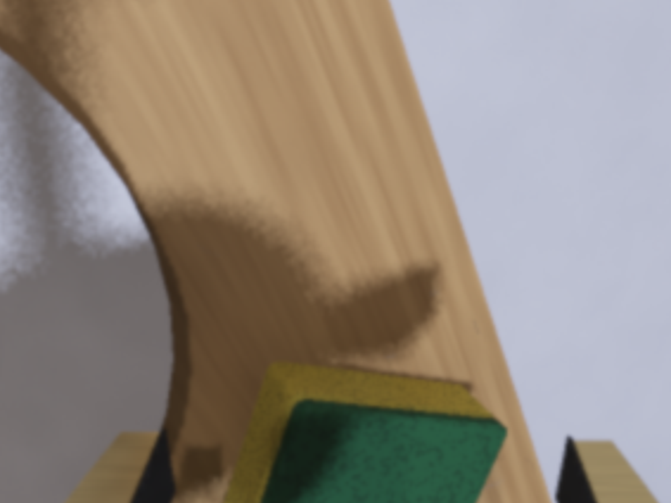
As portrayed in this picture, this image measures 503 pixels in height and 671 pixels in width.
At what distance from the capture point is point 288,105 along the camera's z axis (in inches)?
7.41

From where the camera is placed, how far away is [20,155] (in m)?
0.154

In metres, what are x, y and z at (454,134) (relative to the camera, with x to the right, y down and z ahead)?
(0.033, -0.032, 0.209)

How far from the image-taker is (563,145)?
225 millimetres

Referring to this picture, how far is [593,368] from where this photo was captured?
0.867 feet

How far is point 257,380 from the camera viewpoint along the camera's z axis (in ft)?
0.692

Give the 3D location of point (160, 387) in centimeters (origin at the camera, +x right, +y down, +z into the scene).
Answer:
(-4.2, 3.3, 17.7)

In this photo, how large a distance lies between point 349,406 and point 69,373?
70mm

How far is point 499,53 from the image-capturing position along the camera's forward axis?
0.676ft

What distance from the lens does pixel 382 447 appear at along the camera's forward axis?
20.0cm

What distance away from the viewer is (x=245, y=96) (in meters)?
0.183

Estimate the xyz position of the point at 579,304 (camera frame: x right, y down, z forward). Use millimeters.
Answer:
(83, 18, 250)

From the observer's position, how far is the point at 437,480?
0.212 metres
